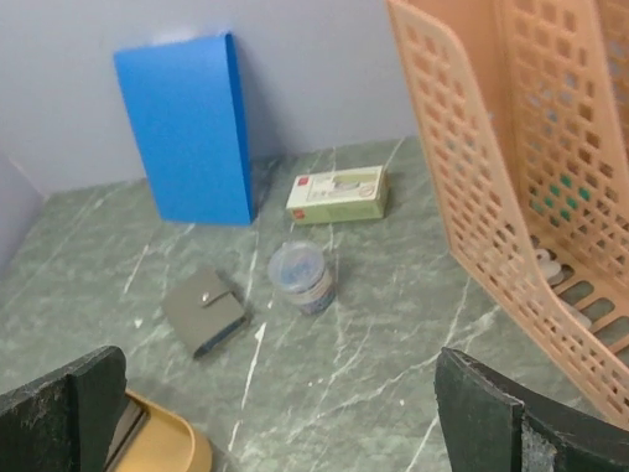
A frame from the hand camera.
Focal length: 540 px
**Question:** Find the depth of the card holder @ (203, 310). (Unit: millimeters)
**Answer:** I'd estimate 609 millimeters.

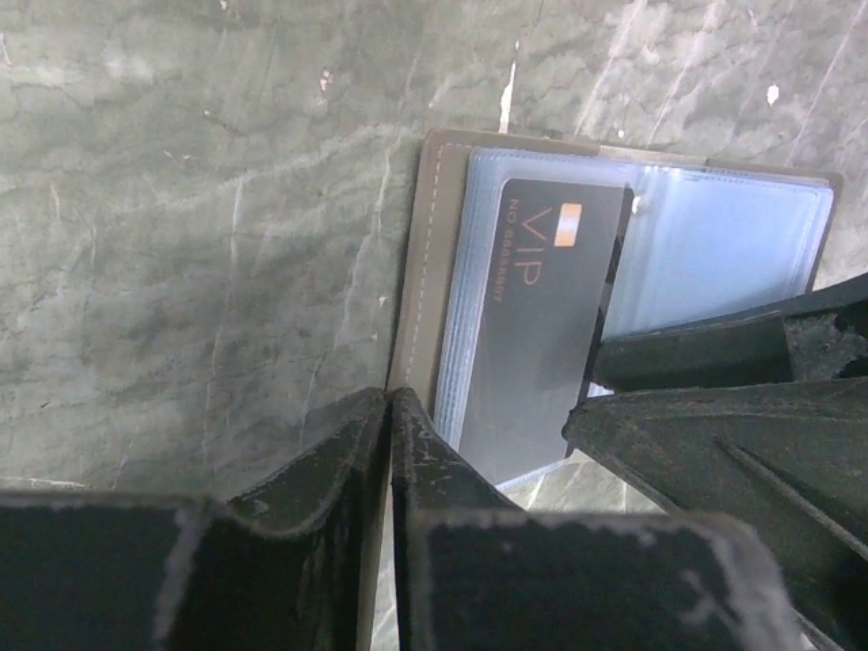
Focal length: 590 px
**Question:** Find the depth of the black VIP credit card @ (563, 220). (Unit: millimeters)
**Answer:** I'd estimate 155 millimeters.

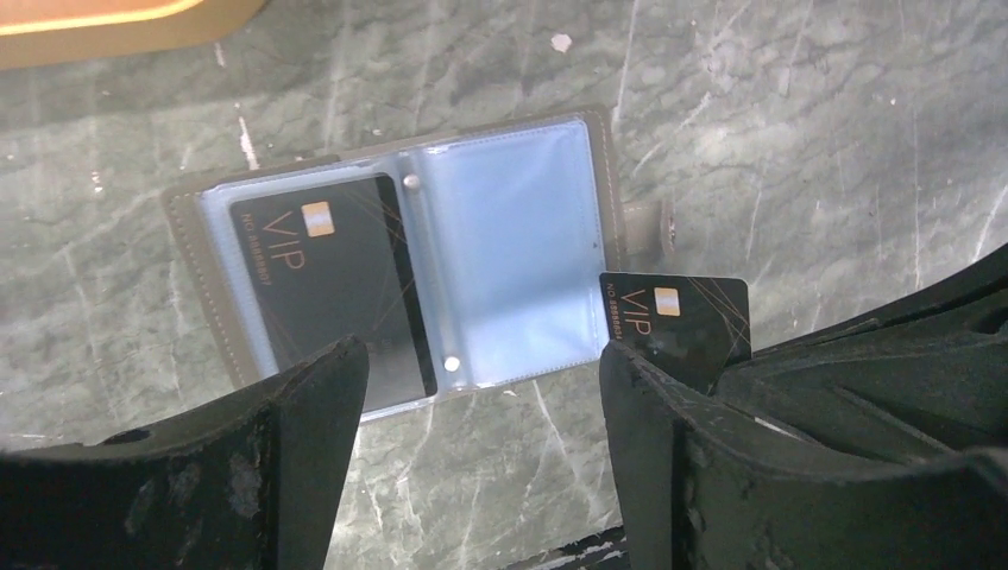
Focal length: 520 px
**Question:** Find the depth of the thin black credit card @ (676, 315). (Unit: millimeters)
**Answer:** I'd estimate 184 millimeters.

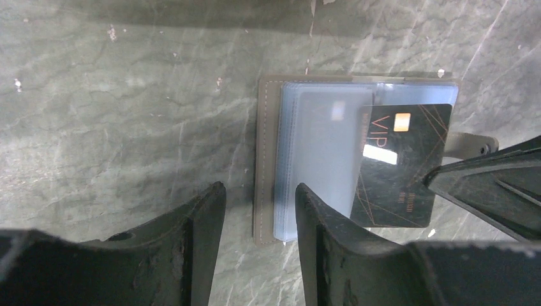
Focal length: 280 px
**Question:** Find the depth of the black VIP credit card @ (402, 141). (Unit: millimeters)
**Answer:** I'd estimate 167 millimeters.

